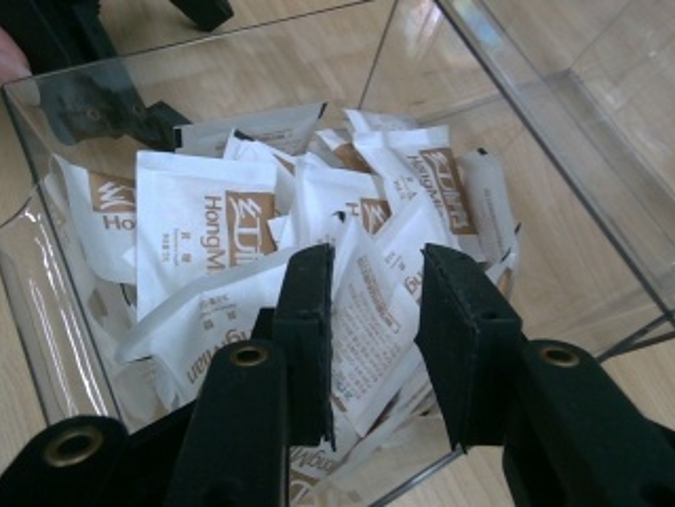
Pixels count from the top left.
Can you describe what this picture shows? A black two-jawed gripper is held over a clear plastic container filled with white paper sachets with brown printing, on a light wood-look surface.
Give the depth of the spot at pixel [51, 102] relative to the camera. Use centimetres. 14.5 cm.
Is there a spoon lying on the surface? No, there isn't.
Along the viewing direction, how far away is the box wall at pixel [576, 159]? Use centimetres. 14.6 cm.
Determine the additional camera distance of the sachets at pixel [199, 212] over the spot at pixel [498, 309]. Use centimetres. 8.1 cm.
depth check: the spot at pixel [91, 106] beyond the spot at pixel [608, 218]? Yes.
